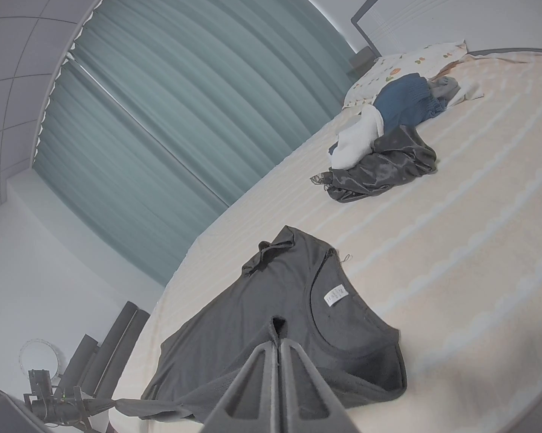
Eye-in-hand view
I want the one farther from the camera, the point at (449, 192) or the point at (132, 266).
The point at (132, 266).
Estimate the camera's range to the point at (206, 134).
159.2 cm.
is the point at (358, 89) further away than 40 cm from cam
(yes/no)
Yes.
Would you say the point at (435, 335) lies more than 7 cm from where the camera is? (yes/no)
Yes.
